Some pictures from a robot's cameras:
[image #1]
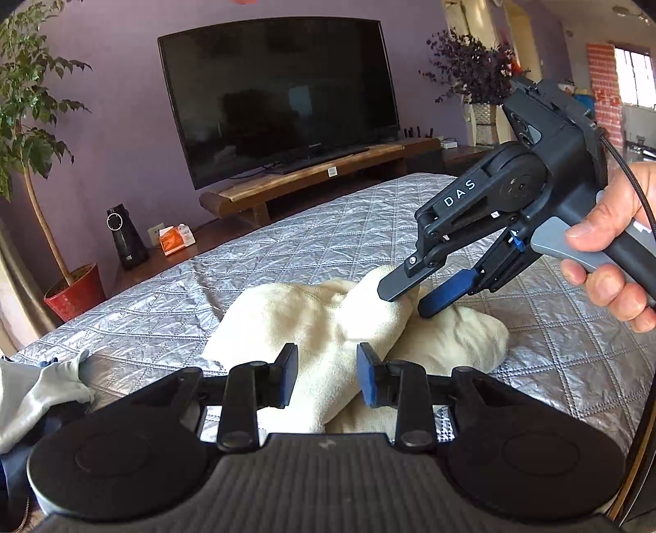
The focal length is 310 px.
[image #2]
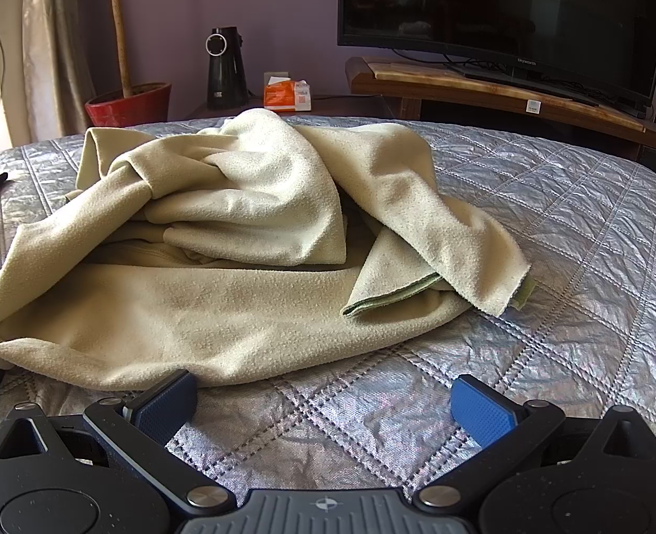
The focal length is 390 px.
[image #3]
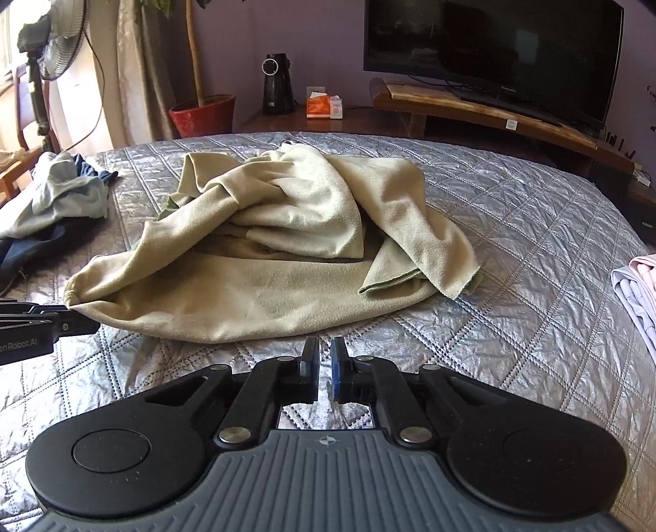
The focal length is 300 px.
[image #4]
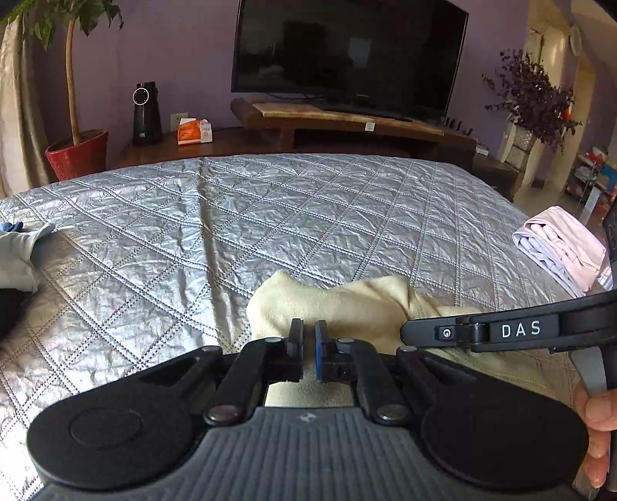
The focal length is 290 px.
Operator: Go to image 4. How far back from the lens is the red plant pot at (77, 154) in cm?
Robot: Around 66.7 cm
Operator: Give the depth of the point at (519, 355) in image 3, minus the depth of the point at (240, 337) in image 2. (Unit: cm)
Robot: 2.6 cm
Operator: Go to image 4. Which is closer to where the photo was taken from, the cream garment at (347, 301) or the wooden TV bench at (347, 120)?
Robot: The cream garment
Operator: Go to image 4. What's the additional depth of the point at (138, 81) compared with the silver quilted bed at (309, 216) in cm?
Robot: Around 57.3 cm
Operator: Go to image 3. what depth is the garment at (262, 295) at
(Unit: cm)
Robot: Around 21.7 cm
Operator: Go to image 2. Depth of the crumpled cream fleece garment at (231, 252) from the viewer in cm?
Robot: Around 19.5 cm
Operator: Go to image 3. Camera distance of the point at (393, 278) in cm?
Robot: Around 22.0 cm
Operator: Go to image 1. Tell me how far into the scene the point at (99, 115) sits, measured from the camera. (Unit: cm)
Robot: Around 91.3 cm
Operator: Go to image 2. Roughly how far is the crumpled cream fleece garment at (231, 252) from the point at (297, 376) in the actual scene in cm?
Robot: Around 7.4 cm
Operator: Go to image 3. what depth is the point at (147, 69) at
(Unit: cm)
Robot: Around 83.5 cm
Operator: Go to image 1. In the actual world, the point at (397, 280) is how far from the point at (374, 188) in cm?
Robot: Around 56.4 cm
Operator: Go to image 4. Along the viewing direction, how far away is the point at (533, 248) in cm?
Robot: Around 35.2 cm
